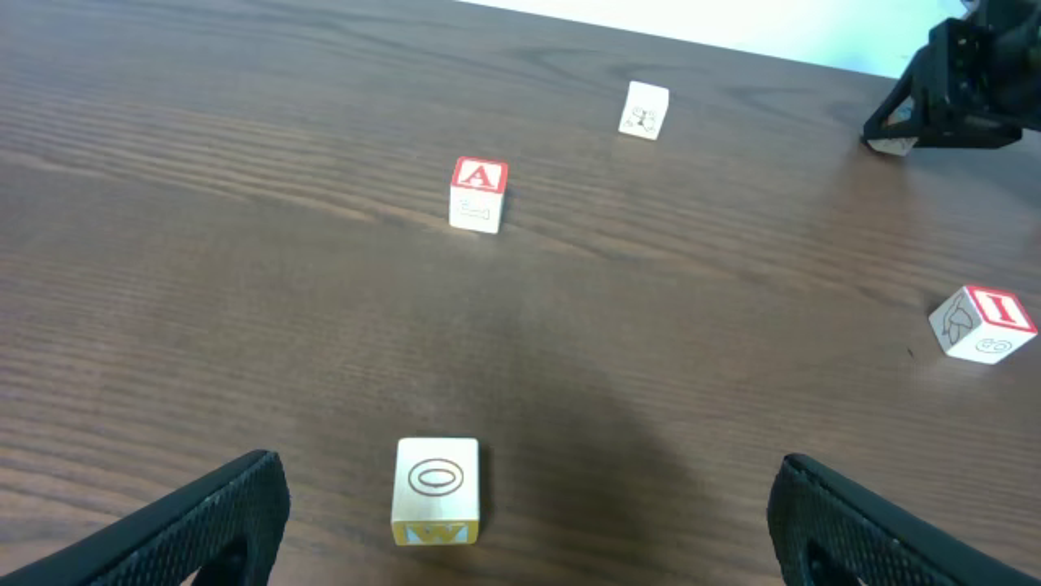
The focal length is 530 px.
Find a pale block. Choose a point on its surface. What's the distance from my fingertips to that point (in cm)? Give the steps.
Where the fingertips would meet: pixel (519, 481), depth ≈ 9.5 cm
Pale block: pixel (479, 178), depth ≈ 29.7 cm
Forward = object depth - fingertip depth = 29.7 - 9.5 = 20.2 cm
Right of the fingertips ≈ -2.5 cm
Down from the fingertips ≈ -9.9 cm
Distance = sqrt(forward^2 + right^2 + down^2) = sqrt(20.2^2 + (-2.5)^2 + (-9.9)^2) = 22.6 cm
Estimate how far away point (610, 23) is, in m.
0.549
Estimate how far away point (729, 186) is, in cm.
38.3
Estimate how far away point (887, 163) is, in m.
0.436
